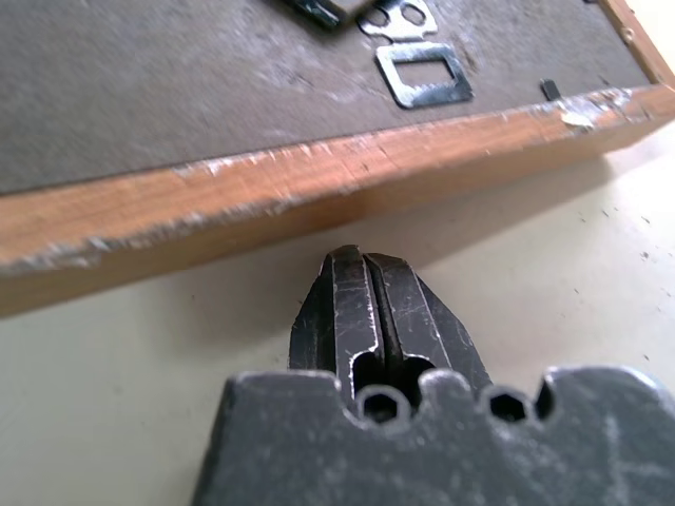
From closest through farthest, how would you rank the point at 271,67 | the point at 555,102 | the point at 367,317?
the point at 367,317, the point at 271,67, the point at 555,102

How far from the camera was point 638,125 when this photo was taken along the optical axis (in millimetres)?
126

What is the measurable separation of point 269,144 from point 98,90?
0.108ft

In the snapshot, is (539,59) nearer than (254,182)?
No

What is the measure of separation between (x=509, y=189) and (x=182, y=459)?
4.64 inches

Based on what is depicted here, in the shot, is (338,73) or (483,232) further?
(483,232)

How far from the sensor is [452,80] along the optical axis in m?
0.108

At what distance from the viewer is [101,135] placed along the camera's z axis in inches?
2.91

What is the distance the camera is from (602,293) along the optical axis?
0.121 m

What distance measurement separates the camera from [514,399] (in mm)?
54

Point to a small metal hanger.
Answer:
(421, 72)

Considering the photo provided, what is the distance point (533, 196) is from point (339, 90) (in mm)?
76

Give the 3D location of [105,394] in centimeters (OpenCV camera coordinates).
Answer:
(-4.8, 3.0, 8.8)

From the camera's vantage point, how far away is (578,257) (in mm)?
125

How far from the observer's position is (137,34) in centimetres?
8.4

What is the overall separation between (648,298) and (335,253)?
0.099m

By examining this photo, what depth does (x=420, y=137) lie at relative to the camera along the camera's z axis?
9.2 cm

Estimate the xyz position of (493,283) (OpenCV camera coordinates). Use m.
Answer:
(0.045, 0.009, 0.117)
